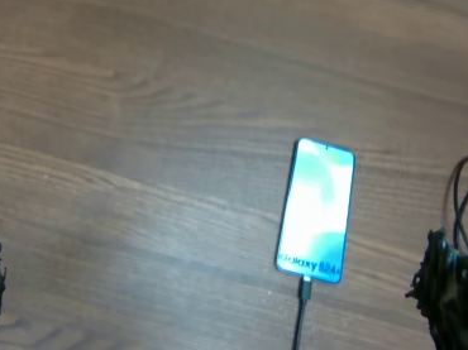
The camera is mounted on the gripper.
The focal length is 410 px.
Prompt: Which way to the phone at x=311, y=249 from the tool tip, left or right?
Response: right

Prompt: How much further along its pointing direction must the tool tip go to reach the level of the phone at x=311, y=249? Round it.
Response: 28 cm

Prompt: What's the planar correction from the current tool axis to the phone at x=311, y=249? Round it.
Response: right by 13 cm, down by 26 cm

